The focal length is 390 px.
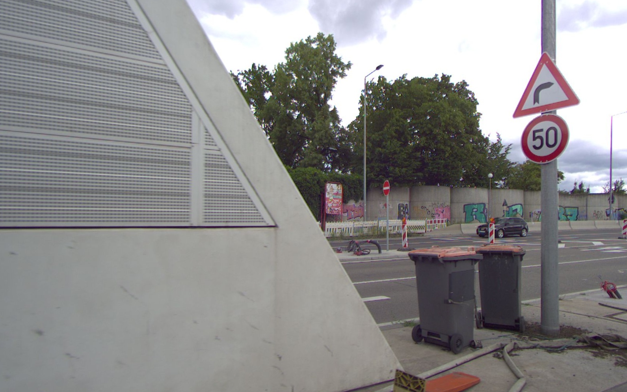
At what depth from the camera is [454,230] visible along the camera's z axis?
3010 centimetres

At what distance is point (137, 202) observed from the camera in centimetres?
247

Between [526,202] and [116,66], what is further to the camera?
[526,202]

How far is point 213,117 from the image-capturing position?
106 inches

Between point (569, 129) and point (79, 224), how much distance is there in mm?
4945

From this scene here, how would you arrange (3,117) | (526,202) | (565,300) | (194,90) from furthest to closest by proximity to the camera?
(526,202) → (565,300) → (194,90) → (3,117)

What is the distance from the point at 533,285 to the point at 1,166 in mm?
9286

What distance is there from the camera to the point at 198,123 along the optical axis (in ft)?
8.67

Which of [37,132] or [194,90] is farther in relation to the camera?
[194,90]

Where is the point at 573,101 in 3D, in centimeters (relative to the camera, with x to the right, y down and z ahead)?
(306, -107, 446)

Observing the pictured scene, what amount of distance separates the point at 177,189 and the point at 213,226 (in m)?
0.34

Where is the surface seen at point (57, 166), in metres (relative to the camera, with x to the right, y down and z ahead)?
(-1.45, -0.16, 2.29)

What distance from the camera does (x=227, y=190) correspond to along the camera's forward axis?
2729mm

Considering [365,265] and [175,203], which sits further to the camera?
[365,265]

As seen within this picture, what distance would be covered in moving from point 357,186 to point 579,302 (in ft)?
95.3

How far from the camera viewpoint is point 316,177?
33.2 metres

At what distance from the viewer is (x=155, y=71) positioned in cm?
254

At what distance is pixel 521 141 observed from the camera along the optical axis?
4.92 meters

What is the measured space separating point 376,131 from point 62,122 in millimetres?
35430

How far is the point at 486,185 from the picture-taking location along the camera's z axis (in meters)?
41.7

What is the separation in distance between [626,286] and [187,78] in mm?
9444

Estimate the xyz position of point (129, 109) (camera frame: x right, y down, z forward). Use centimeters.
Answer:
(-113, -51, 247)

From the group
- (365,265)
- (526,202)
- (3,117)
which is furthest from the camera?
(526,202)
